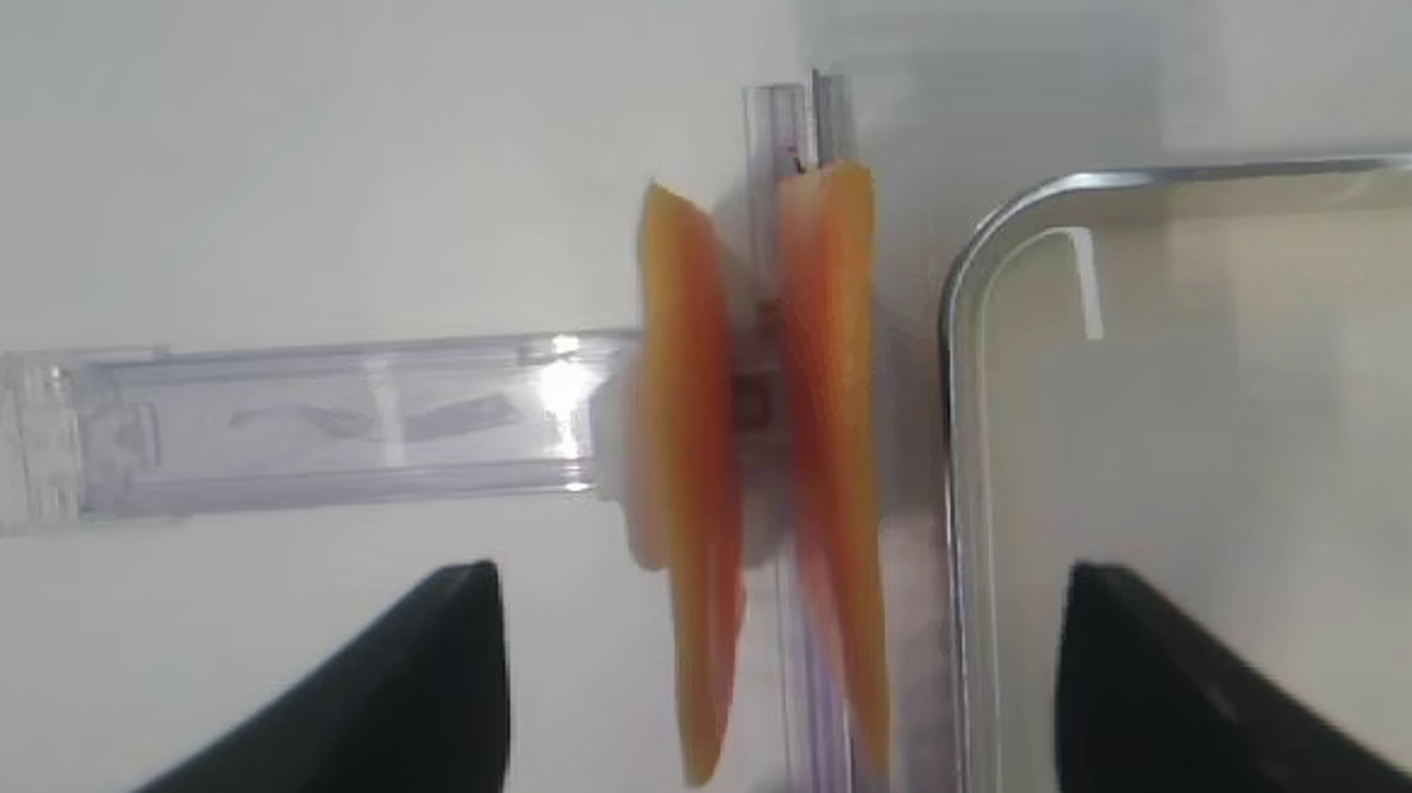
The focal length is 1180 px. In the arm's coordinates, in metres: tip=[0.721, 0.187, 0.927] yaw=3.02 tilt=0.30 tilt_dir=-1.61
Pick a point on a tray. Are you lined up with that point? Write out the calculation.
Tray: pixel (1253, 383)
Going straight down, the gripper lands at: (790, 420)
Error right in the picture ≈ 0.100 m
Error up in the picture ≈ 0.007 m
Picture right, in the arm's axes = (cos(yaw), sin(yaw)) = (cos(3.02), sin(3.02)) = (-0.993, 0.121)
Picture up, in the arm's axes = (-sin(yaw), cos(yaw)) = (-0.121, -0.993)
Move = error right × picture right + error up × picture up = 0.100 × (-0.993, 0.121) + 0.007 × (-0.121, -0.993) = (-0.100, 0.005) m
Target = tip + move = (0.721, 0.187) + (-0.100, 0.005) = (0.621, 0.192) m
Distance to move = √((-0.100)² + 0.005²) = 0.100 m
Lined up (within 0.02 m)? 0.100 ≥ 0.02, so no
